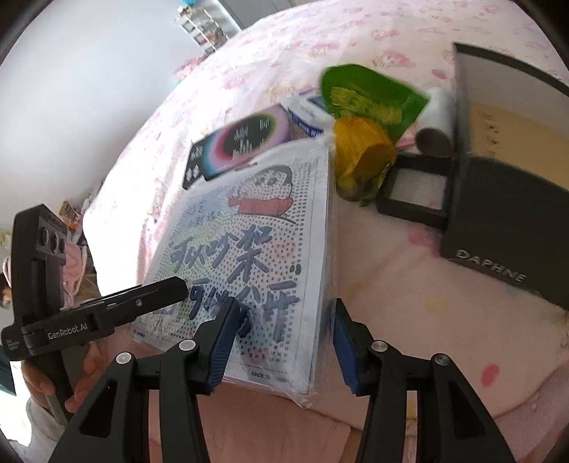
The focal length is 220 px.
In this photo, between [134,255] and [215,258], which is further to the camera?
[134,255]

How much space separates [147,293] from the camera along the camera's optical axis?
11.1 centimetres

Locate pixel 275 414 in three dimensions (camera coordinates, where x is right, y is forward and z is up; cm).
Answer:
(-0.8, 14.3, -15.5)

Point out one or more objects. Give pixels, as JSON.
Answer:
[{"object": "white wall", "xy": [86, 87]}]

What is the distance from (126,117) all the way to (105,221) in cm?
170.8

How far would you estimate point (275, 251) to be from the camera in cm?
12.1

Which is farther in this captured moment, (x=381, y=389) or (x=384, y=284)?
(x=384, y=284)

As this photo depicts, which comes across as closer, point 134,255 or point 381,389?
point 381,389

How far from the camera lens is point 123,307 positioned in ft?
0.302

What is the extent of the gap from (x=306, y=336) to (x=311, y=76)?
1.377 ft

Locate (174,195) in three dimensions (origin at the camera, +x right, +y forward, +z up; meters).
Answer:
(-0.178, 0.328, 0.060)

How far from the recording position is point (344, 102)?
16.8 cm

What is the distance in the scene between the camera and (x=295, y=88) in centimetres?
33.8

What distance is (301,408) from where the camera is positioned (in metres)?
0.142

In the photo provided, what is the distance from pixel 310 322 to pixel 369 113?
17.0cm

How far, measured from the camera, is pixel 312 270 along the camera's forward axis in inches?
4.18

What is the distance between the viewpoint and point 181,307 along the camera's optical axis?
0.136 meters
